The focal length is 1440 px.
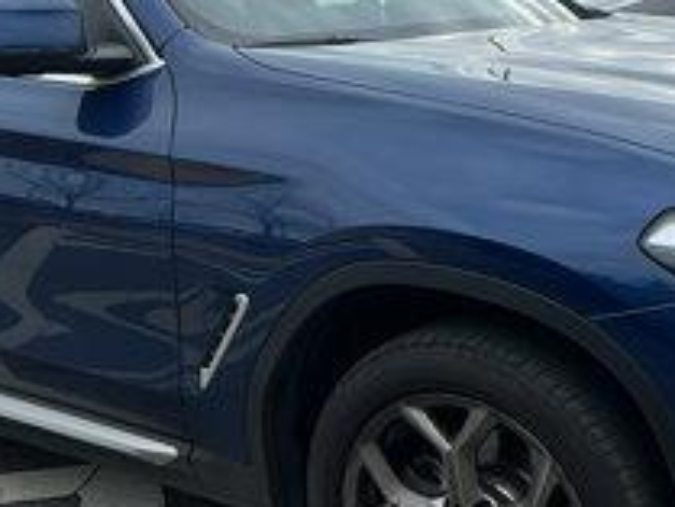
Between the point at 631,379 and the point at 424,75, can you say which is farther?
the point at 424,75

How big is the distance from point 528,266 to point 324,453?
25.9 inches

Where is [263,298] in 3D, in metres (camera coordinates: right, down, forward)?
(-0.15, 0.09, 2.84)

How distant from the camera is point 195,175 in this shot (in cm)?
293

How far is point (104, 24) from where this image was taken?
3.20 m

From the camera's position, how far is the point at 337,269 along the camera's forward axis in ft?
8.85

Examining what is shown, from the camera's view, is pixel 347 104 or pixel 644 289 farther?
pixel 347 104

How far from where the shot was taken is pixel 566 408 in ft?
8.03

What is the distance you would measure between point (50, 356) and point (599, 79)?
4.61 feet

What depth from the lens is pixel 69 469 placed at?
425 cm

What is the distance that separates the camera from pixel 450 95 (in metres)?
2.71

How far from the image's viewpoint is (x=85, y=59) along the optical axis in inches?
120

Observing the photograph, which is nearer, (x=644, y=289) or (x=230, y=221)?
(x=644, y=289)

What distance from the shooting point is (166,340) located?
306 centimetres

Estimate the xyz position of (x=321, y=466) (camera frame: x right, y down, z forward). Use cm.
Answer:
(-3, 43, 287)

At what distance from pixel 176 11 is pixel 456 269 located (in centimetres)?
100

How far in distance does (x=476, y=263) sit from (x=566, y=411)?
11.8 inches

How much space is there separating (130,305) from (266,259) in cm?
42

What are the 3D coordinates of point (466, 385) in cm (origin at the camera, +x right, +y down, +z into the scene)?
(23, 24, 257)

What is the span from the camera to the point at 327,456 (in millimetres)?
2850

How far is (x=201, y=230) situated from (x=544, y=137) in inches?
30.1
